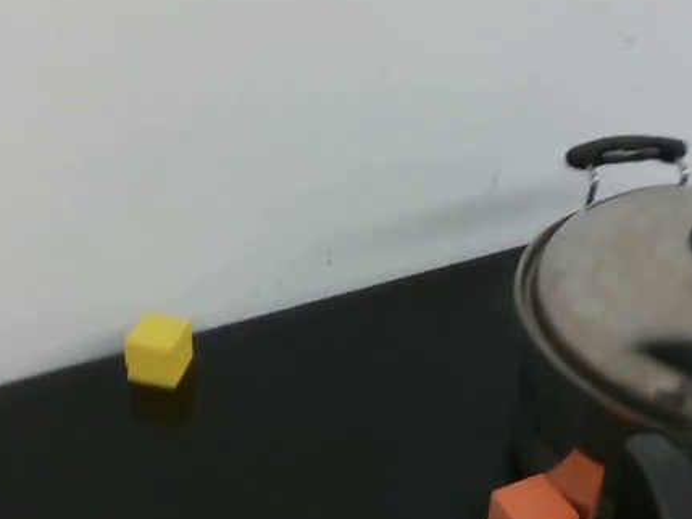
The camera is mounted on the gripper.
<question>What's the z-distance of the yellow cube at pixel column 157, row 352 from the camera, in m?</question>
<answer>0.664 m.</answer>
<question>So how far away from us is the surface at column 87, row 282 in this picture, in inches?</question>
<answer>Its depth is about 27.1 in.</answer>
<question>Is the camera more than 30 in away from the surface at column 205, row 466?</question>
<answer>No</answer>
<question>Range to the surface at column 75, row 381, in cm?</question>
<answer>Roughly 68.7 cm from the viewpoint.</answer>
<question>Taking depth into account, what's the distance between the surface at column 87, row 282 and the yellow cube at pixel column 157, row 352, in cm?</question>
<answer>I'd say 7.5 cm.</answer>
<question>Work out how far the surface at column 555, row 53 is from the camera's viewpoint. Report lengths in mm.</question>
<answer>Maybe 737 mm.</answer>
